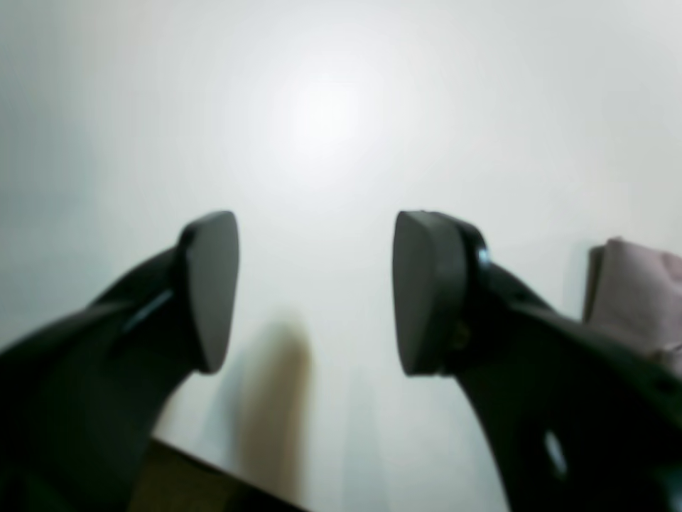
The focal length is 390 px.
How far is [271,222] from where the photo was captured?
0.168 m

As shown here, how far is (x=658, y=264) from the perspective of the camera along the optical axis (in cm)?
21.3

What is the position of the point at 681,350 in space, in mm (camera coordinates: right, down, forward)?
(178, 50, 208)

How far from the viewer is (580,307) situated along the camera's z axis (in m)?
0.213

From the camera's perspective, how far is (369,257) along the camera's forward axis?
17.9 centimetres

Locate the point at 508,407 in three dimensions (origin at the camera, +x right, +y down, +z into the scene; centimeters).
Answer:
(3.3, 3.0, 7.7)

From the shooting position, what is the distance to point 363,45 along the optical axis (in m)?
0.192

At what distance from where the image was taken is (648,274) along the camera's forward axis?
0.208 meters

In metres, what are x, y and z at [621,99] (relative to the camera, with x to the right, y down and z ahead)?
(0.167, -0.093, 0.239)

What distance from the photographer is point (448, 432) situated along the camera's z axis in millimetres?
179

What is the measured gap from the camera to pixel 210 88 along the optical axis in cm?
16.8

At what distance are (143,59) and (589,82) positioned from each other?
24.2cm

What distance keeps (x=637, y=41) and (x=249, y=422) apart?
313 mm

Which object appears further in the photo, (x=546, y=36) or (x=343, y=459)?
(x=546, y=36)

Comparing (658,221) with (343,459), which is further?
(658,221)

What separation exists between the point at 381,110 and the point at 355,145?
0.077ft

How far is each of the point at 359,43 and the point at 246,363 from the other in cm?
16.0

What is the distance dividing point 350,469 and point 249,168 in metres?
0.137

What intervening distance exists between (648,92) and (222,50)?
10.02 inches

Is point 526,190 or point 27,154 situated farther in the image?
point 526,190

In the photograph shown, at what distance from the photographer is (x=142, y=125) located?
0.518 ft
